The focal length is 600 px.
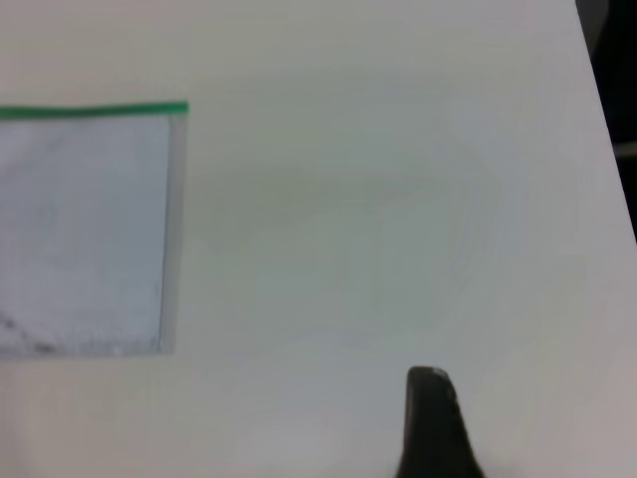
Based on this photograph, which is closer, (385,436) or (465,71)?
(385,436)

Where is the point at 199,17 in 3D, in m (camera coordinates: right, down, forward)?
(-0.115, -0.230, 0.618)

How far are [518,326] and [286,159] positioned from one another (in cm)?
24.8

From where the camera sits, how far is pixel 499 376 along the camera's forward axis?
48.2 cm

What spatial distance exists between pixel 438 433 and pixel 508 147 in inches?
19.46

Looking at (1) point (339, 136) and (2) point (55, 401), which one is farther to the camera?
(1) point (339, 136)

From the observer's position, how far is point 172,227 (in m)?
0.539

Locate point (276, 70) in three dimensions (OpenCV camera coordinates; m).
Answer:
(-0.036, -0.170, 0.593)

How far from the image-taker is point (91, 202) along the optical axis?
550 mm

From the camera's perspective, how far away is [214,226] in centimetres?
53.8

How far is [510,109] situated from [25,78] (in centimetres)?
46.7

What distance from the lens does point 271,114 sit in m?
0.576

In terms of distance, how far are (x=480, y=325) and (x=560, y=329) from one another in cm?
6.3

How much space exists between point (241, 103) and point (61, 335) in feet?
0.867

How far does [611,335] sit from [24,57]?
0.598m

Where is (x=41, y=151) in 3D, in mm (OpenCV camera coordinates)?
(-253, -86, 570)

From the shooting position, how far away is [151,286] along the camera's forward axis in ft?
1.708

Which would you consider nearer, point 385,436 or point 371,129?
point 385,436

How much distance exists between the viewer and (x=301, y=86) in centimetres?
58.6

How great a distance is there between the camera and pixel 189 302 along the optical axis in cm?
51.5

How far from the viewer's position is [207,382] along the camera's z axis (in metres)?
0.490
